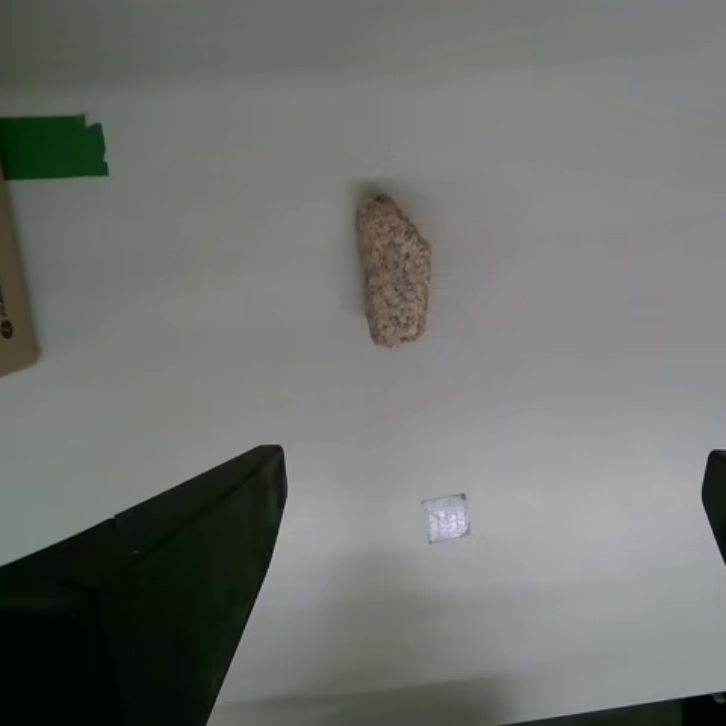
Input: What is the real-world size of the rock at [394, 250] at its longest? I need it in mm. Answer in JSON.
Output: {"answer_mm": 68}
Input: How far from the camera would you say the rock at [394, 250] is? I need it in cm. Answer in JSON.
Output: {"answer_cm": 26.4}
